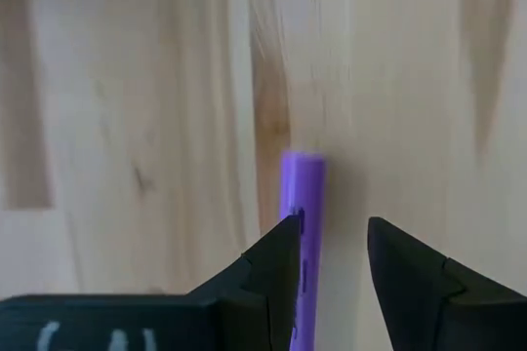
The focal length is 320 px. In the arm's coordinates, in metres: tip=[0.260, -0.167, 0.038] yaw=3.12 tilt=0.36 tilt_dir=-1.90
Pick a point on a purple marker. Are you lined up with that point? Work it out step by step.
Purple marker: pixel (303, 165)
Going straight down, the gripper lands at: (326, 221)
Gap right in the image ≈ -0.012 m
Gap up in the image ≈ 0.024 m
Image right, in the arm's axes = (cos(yaw), sin(yaw)) = (cos(3.12), sin(3.12)) = (-1.000, 0.022)
Image up, in the arm's axes = (-sin(yaw), cos(yaw)) = (-0.022, -1.000)
Move = gap right × image right + gap up × image up = -0.012 × (-1.000, 0.022) + 0.024 × (-0.022, -1.000) = (0.011, -0.024) m
Target = tip + move = (0.260, -0.167) + (0.011, -0.024) = (0.271, -0.191) m
Length of the move = √(0.011² + (-0.024)²) = 0.026 m
Lined up (within 0.02 m)? 0.026 ≥ 0.02, so no
